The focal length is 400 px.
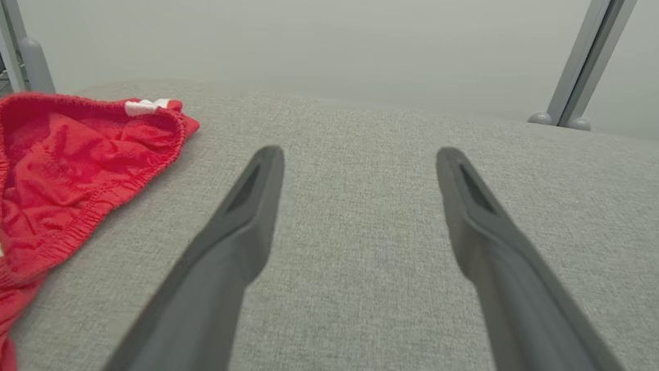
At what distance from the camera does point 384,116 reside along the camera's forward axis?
382 mm

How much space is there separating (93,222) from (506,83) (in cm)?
61.8

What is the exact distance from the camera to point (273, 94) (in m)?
0.409

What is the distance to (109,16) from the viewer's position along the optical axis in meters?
0.704

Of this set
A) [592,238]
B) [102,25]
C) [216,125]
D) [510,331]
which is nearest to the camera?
[510,331]

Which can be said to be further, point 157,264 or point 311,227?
point 311,227

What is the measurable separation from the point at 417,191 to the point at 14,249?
0.235m

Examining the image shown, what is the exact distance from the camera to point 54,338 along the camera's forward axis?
203 mm

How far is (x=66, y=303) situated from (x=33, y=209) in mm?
72

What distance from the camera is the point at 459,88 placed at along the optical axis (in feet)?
2.174

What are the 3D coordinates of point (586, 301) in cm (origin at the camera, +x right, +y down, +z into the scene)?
(14.2, 6.5, 21.7)

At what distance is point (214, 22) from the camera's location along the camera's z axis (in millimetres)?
674

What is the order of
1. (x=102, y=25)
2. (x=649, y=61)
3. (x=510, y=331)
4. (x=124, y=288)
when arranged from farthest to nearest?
(x=102, y=25) > (x=649, y=61) > (x=124, y=288) > (x=510, y=331)

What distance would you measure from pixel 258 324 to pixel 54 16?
0.784m

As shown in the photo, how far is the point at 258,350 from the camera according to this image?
0.199 metres

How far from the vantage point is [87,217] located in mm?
249

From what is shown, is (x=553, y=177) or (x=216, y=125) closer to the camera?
(x=553, y=177)

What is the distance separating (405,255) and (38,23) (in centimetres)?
83.3

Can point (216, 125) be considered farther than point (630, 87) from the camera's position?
No

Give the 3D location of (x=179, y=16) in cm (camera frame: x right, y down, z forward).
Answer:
(-25.8, -28.9, 68.1)

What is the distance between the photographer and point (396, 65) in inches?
25.97

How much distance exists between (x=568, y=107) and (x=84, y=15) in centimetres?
87.2

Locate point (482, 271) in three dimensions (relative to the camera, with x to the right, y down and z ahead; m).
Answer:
(0.029, 0.016, 0.075)
